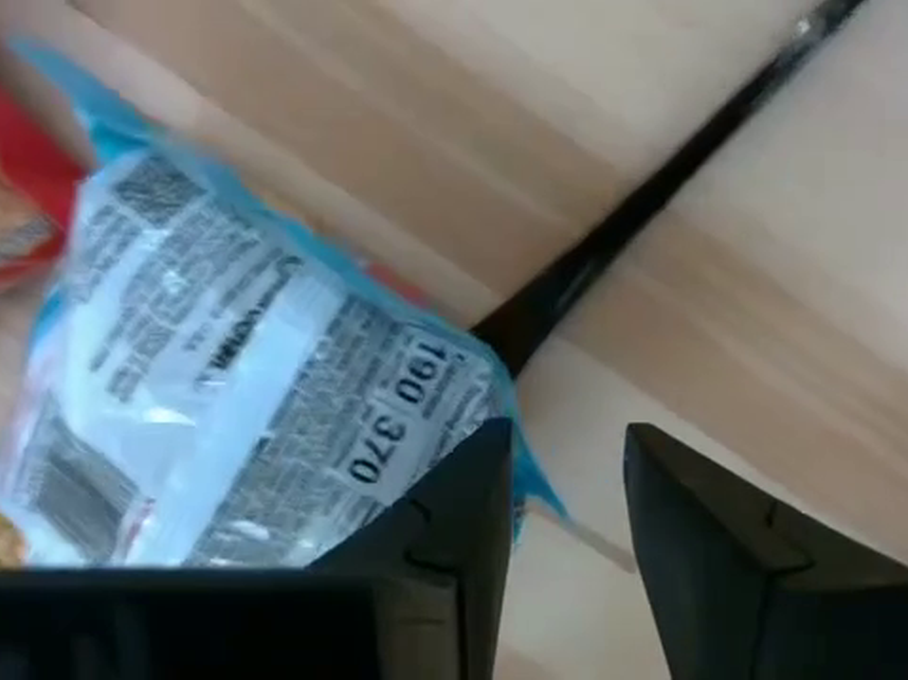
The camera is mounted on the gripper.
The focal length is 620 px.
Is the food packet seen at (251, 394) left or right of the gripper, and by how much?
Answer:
5.6cm left, more or less.
